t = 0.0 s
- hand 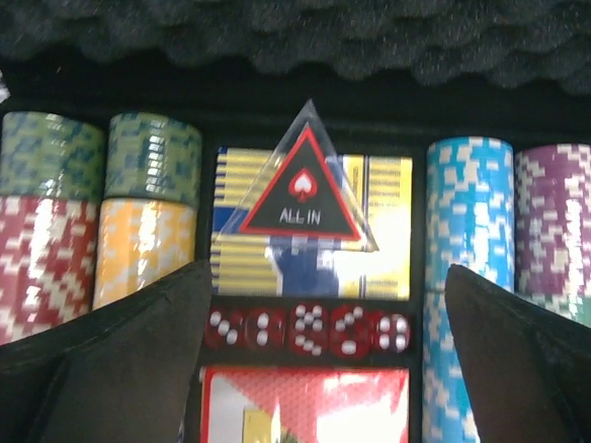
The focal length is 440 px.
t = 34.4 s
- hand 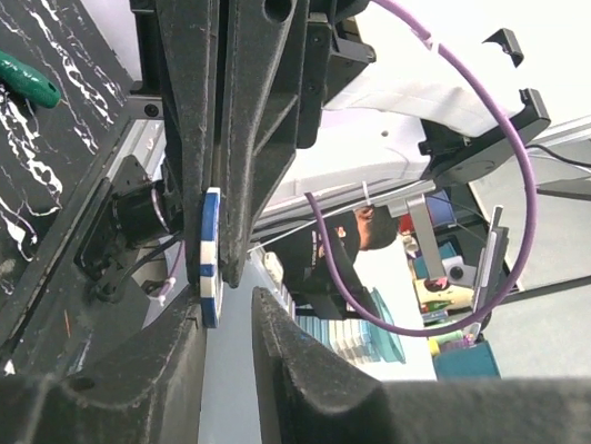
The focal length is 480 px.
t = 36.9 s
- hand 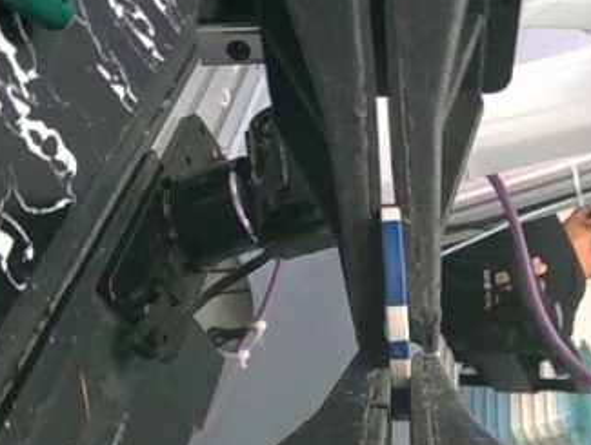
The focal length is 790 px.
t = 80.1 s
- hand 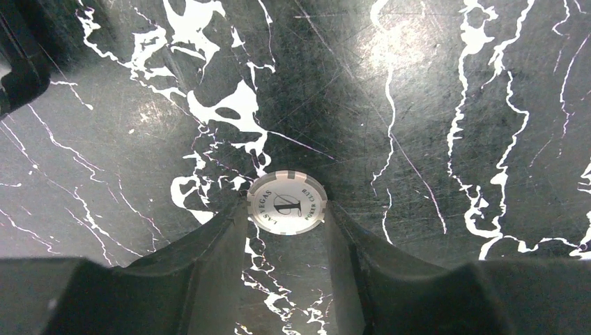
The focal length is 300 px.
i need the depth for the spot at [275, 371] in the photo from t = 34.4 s Around 8.4 centimeters.
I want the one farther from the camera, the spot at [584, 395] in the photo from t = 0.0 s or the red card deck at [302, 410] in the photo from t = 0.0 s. The red card deck at [302, 410] in the photo from t = 0.0 s.
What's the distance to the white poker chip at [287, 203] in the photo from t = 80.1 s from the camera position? 14.5 centimeters, roughly.
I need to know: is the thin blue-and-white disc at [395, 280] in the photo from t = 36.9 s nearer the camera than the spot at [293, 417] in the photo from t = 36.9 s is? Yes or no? Yes.
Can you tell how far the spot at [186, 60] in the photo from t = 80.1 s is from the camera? It's 11.0 centimeters away.
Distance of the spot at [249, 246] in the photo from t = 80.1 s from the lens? It's roughly 16.9 centimeters from the lens.
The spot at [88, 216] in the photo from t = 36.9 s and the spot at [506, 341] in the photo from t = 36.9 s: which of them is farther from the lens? That's the spot at [506, 341] in the photo from t = 36.9 s.
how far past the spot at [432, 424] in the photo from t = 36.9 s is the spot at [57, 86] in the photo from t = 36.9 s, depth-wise 39.3 centimeters behind.
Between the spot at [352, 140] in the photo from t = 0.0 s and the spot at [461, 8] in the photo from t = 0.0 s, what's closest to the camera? It looks like the spot at [461, 8] in the photo from t = 0.0 s is nearer.
